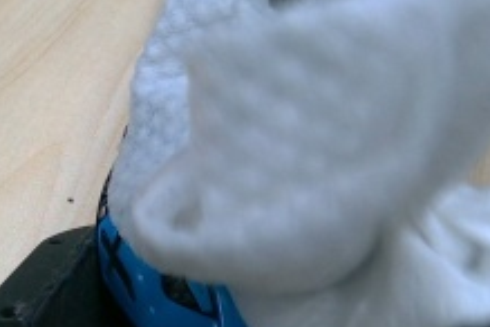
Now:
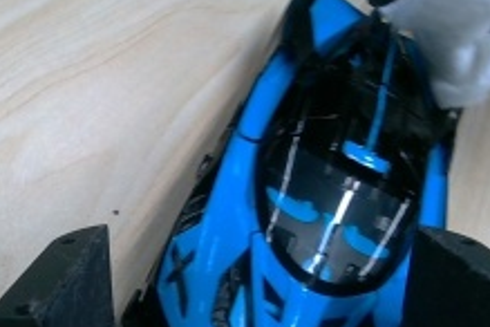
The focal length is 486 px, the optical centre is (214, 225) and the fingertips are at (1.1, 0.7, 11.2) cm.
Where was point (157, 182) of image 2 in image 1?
[108, 157]
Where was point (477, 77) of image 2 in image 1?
out of view
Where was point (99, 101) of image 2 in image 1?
[40, 97]
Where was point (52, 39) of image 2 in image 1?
out of view
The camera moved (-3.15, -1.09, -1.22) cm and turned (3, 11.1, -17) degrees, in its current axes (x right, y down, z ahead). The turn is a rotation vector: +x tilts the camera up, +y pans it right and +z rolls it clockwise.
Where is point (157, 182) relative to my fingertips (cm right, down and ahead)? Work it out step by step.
Same point in image 1: (108, 157)
Lens distortion: small
Corrected for the turn = (108, 157) rotated by (-3, -11.1, 17) degrees = (29, 135)
Parallax in x = 29 - 157 = -128 px
Pixels from centre = 29 - 214 = -185 px
Depth = (focal length · move right - pixels from centre · move ahead) / parallax = (486 · (-3.15) - (-185) · (-1.22)) / (-128) = (-1530.9 - 225.7) / (-128) = -1756.6 / (-128) = 13.7 cm
Right of the camera = (x - centre x) · depth / focal length = (157 - 214) · 13.7 / 486 = -1.6 cm
Down from the camera = (y - centre y) · depth / focal length = (182 - 225) · 13.7 / 486 = -1.2 cm
From the fingertips = (right, down, depth) - fingertips = (-1.6, -1.2, 13.7) - (1.1, 0.7, 11.2) = (-2.7, -1.9, 2.5) cm
Between the fingers? no
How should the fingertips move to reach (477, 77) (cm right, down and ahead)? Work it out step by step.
Same point in image 1: out of view, so can't triangulate
Depth ≈ 11.7 cm
Right of the camera = (x - centre x) · depth / focal length = (477 - 214) · 11.7 / 486 = 6.3 cm
Down from the camera = (y - centre y) · depth / focal length = (77 - 225) · 11.7 / 486 = -3.6 cm
From the fingertips = (right, down, depth) - fingertips = (6.3, -3.6, 11.7) - (1.1, 0.7, 11.2) = (5.2, -4.3, 0.5) cm
Between the fingers? no
